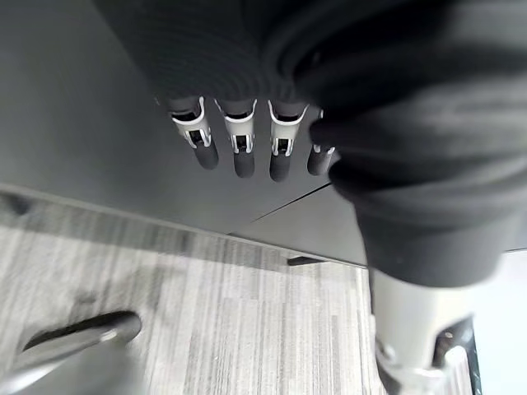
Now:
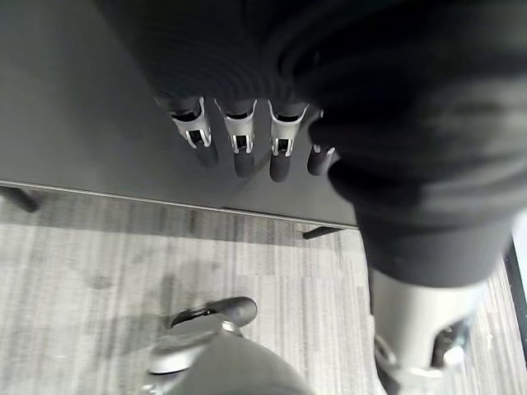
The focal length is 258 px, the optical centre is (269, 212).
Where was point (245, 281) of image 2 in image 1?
[230, 303]
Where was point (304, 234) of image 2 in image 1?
[288, 261]
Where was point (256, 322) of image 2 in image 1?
[237, 347]
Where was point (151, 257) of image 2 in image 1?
[138, 274]
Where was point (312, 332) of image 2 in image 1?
[289, 359]
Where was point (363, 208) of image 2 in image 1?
on the gripper
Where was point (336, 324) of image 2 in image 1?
[311, 352]
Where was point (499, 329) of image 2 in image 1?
hidden
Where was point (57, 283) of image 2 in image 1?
[36, 294]
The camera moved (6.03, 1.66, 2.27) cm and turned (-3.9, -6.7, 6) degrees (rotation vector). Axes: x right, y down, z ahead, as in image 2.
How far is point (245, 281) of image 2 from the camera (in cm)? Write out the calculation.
Same point in image 1: (230, 303)
Lens distortion: small
Without the rotation = (230, 303) rotated by (3.9, 6.7, -6) degrees = (269, 285)
Shift in x = 269 − 245 = 24 px
Pixels from centre = 269 − 269 = 0 px
Depth = (focal length × move right − pixels from centre × move ahead) ÷ shift = (258 × 6.03 − 0 × 2.27) ÷ 24 = (1555.74 − 0) ÷ 24 = 1555.74 ÷ 24 = 64.8 cm
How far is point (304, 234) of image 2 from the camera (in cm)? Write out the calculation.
Same point in image 1: (288, 261)
Lens distortion: small
Without the rotation = (288, 261) rotated by (3.9, 6.7, -6) degrees = (323, 240)
Shift in x = 323 − 304 = 19 px
Pixels from centre = 323 − 269 = 54 px
Depth = (focal length × move right − pixels from centre × move ahead) ÷ shift = (258 × 6.03 − 54 × 2.27) ÷ 19 = (1555.74 − 122.58) ÷ 19 = 1433.16 ÷ 19 = 75.4 cm
